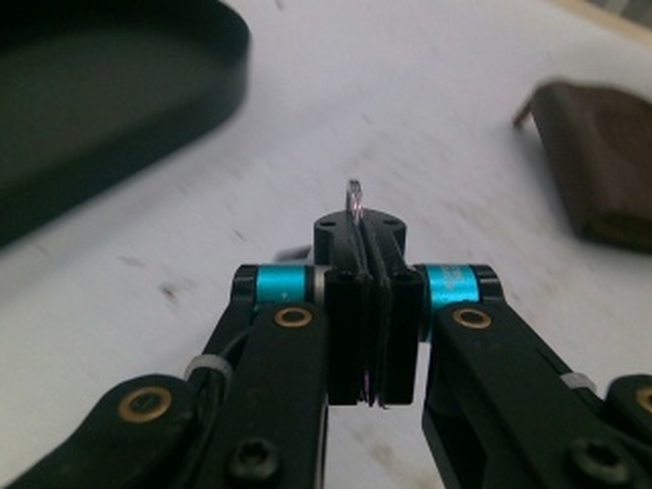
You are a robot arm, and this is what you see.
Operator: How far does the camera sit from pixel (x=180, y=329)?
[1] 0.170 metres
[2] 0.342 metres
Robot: 1
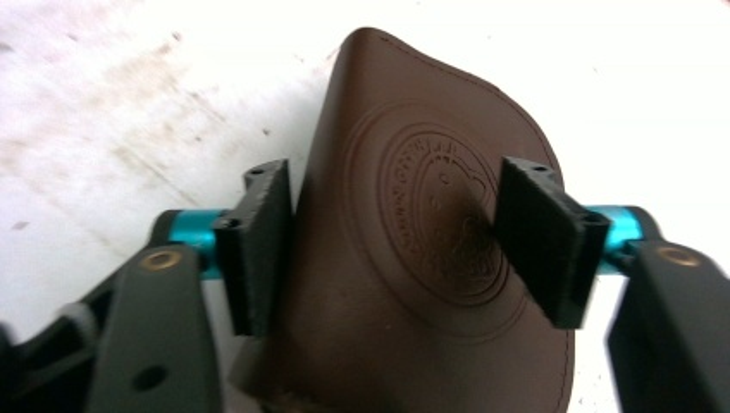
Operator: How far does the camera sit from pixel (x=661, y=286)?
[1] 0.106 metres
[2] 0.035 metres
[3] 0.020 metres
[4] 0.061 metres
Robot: 4
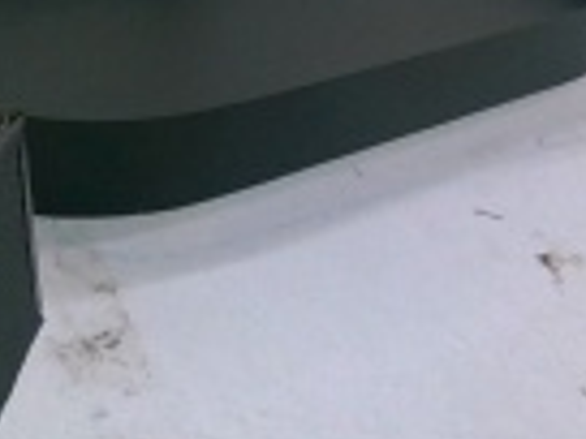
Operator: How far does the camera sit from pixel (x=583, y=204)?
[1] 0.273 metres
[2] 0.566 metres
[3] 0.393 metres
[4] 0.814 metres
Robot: 1
